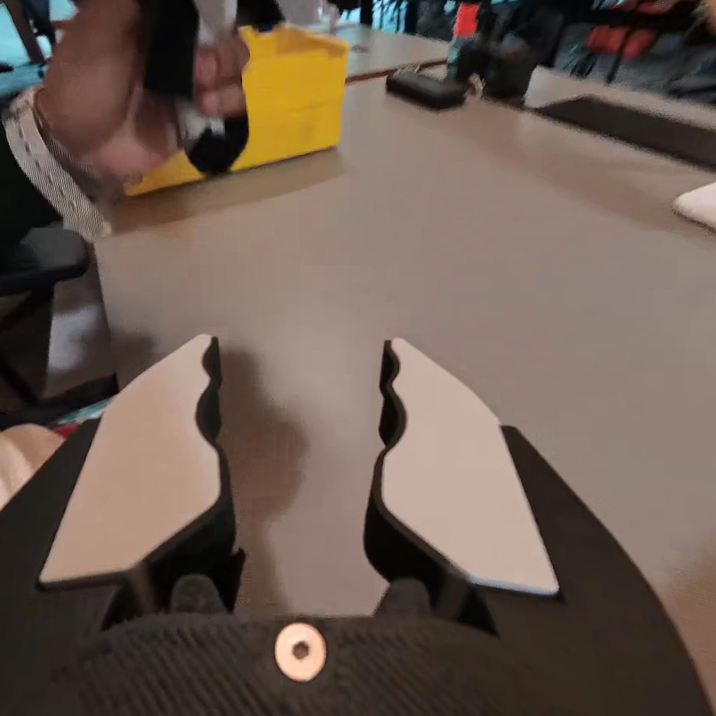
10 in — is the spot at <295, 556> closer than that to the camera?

yes

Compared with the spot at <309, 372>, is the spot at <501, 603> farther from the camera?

no

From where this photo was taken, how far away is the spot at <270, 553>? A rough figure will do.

about 7 in

